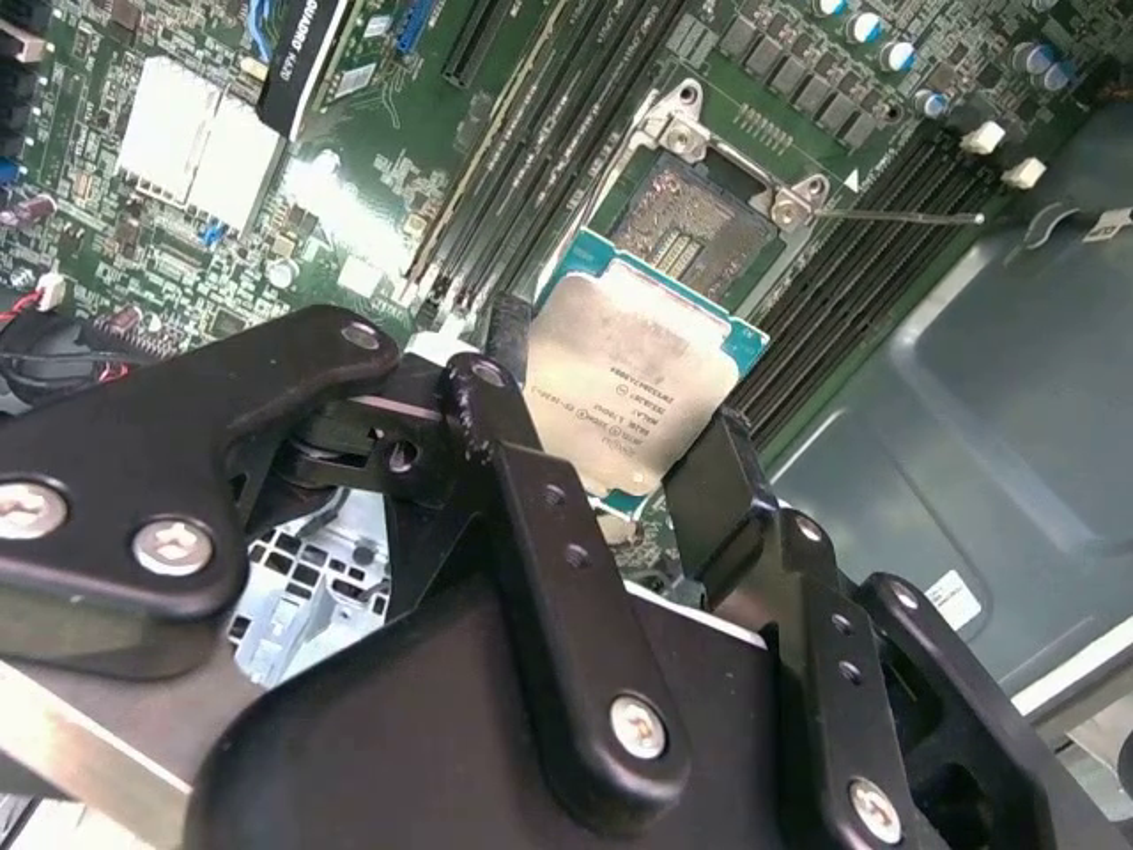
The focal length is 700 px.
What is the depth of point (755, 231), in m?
0.254
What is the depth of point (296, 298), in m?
0.269
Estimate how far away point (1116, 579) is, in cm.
15.8
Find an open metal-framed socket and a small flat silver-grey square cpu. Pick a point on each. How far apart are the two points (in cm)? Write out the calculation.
Open metal-framed socket: pixel (696, 200), depth ≈ 24.8 cm
Small flat silver-grey square cpu: pixel (652, 365), depth ≈ 14.1 cm
Offset across the image ≈ 7.3 cm
Depth offset = 24.8 - 14.1 = 10.7 cm
Straight-line distance = √(offset across the image² + depth offset²) = √(7.3² + 10.7²) = 13.0 cm
